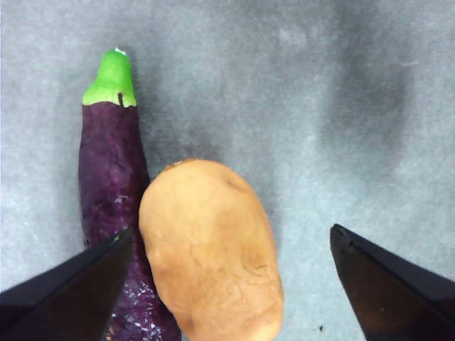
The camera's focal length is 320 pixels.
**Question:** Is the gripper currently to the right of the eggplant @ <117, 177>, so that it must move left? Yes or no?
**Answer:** Yes.

